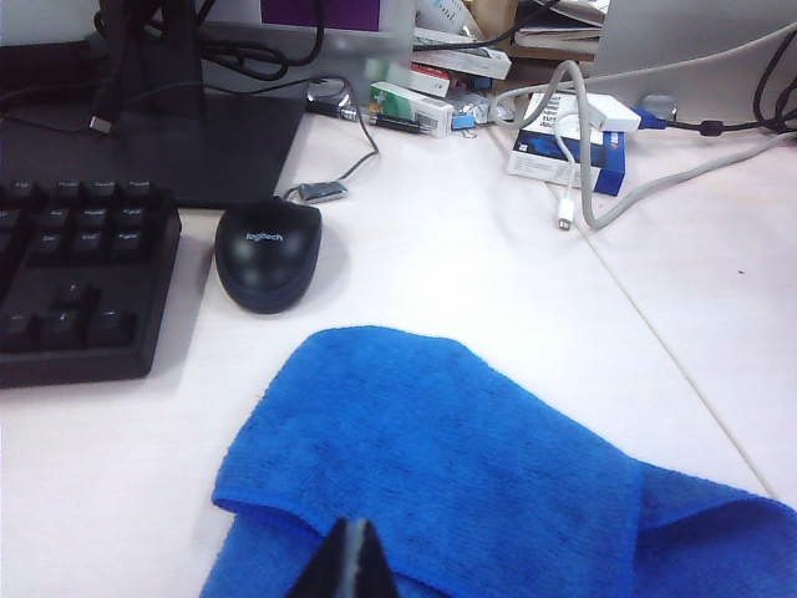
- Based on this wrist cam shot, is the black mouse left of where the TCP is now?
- yes
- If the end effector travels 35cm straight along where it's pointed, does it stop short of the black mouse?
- no
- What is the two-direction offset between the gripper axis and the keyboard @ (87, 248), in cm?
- left: 16.0cm, down: 4.0cm
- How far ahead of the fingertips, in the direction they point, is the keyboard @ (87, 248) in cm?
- approximately 20.6cm
